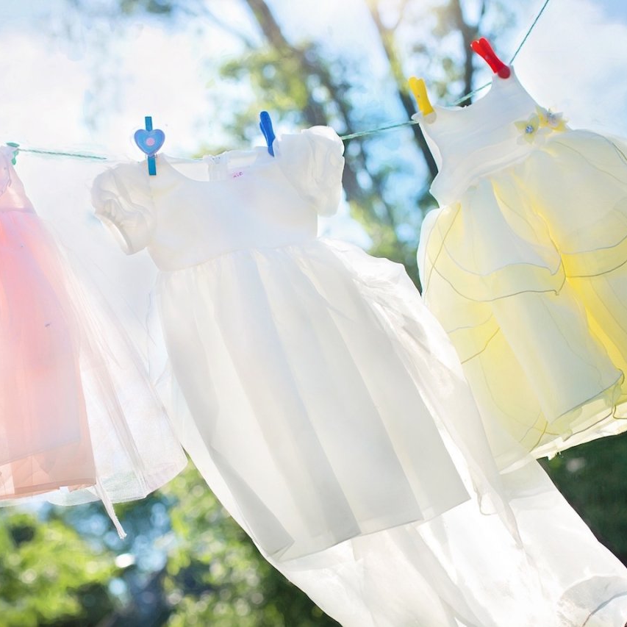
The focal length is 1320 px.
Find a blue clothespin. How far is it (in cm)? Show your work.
Location: (150, 143)
Endpoints: (148, 116), (152, 175)
Span in pixels = √((152 - 148)² + (175 - 116)²) = 59 px
Real span ≈ 5.0 cm
Depth = focal length · real span / span in pixels = 1320 · 5.0 / 59 = 111.9 cm
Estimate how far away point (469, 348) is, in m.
1.096
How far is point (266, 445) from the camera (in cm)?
101.4
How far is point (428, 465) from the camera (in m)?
1.007
